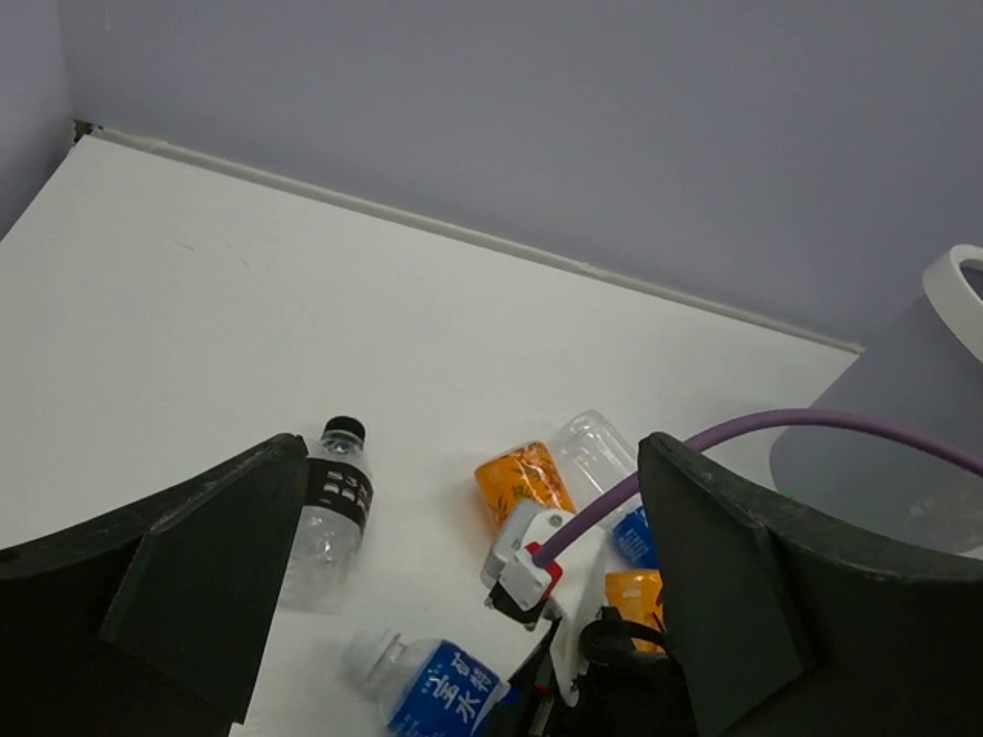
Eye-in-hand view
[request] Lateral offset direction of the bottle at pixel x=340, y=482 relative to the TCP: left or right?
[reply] left
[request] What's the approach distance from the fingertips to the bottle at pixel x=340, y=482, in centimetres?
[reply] 11 cm
